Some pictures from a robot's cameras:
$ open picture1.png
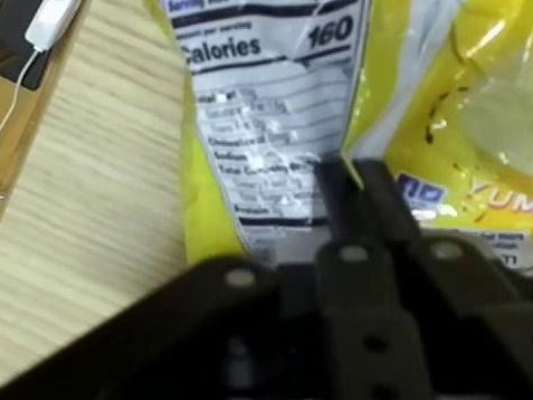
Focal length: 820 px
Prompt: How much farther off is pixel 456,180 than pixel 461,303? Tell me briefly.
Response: About 2.4 inches.

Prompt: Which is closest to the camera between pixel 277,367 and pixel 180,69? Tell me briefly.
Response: pixel 277,367

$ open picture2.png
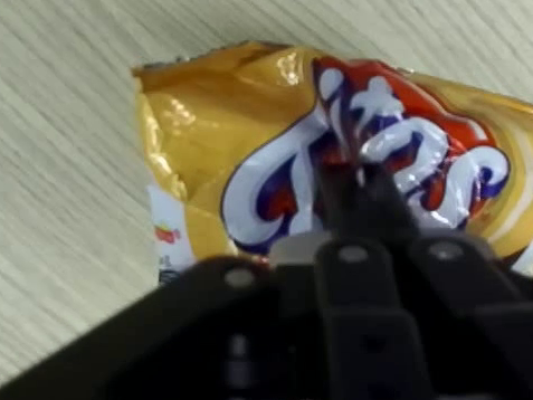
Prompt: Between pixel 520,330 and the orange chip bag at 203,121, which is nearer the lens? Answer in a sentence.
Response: Pixel 520,330 is nearer.

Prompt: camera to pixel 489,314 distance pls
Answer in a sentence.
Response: The camera is 4.2 inches from pixel 489,314.

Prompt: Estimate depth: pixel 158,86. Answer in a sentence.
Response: The depth is 6.8 inches.

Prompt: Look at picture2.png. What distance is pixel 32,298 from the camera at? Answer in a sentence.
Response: The camera is 11.1 inches from pixel 32,298.

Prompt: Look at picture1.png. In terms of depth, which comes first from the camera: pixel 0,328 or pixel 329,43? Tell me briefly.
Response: pixel 329,43

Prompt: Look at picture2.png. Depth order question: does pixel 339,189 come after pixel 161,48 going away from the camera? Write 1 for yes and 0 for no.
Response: 0

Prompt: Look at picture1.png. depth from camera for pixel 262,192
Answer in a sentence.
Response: That's 6.9 inches.

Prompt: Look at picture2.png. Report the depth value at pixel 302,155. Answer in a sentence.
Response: It's roughly 6.8 inches from the lens.

